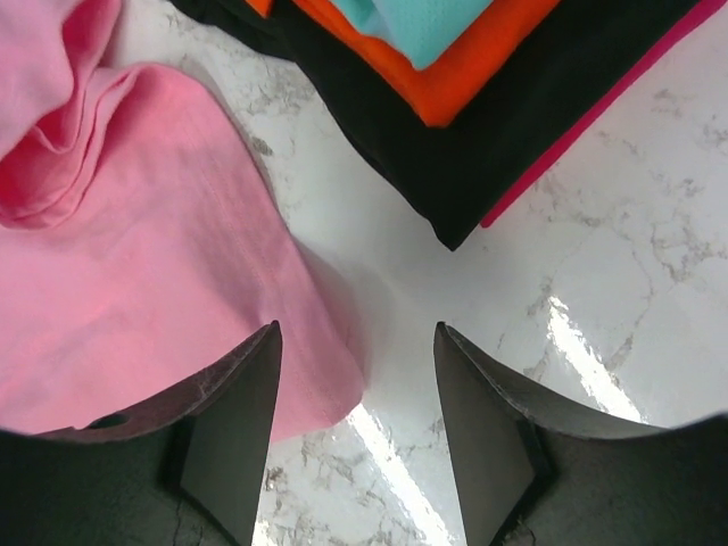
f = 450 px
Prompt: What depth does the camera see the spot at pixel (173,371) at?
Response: 21.2cm

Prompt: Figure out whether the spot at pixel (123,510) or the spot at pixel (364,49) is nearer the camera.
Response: the spot at pixel (123,510)

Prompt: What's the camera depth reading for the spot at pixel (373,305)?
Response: 18.8cm

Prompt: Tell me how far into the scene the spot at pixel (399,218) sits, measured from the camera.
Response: 18.6cm

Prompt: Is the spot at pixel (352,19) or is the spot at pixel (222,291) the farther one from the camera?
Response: the spot at pixel (222,291)

